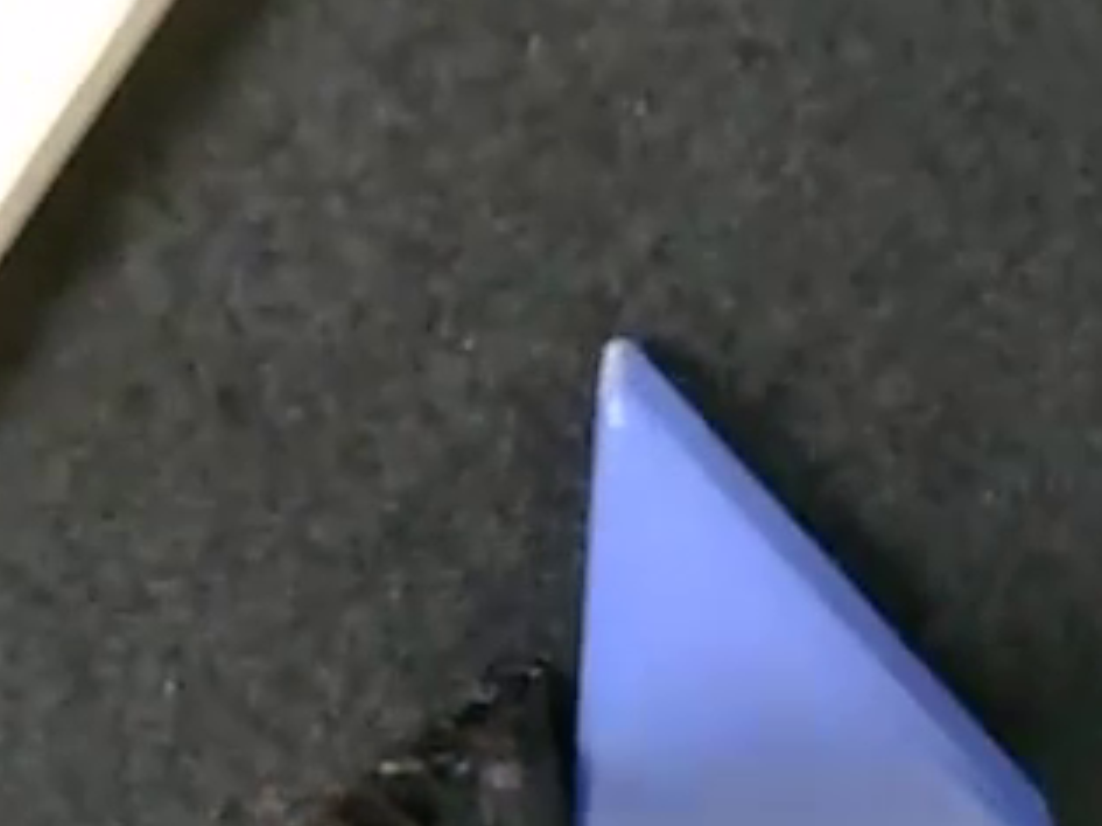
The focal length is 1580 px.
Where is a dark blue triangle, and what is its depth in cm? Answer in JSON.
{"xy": [799, 810], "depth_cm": 11.2}
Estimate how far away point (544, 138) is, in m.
0.099
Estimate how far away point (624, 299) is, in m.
0.104
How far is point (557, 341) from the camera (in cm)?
10.6
